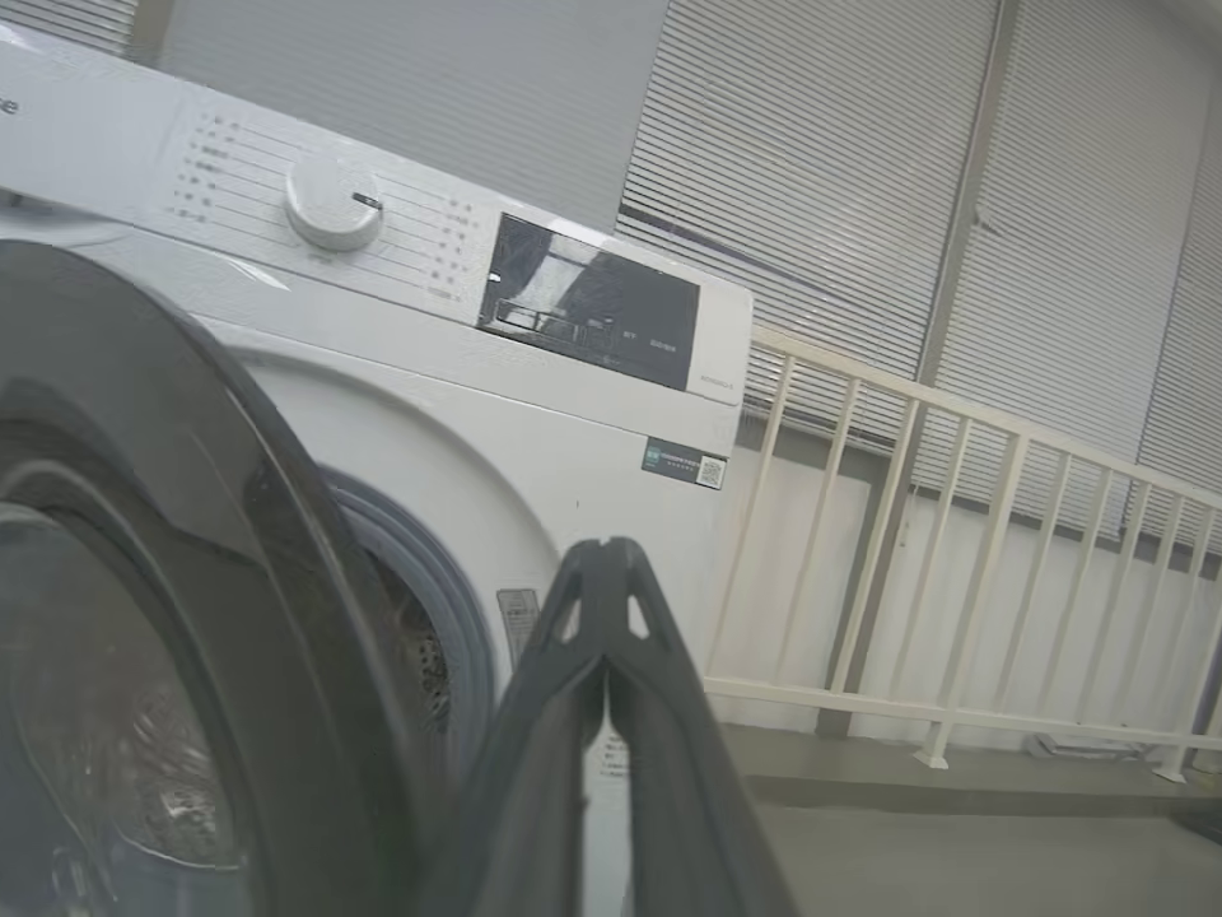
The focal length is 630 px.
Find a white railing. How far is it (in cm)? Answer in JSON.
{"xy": [1018, 508], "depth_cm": 150.8}
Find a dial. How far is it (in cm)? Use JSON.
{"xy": [332, 205], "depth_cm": 35.8}
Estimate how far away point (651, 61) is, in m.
1.24
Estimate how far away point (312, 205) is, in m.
0.35
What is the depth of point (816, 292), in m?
1.39
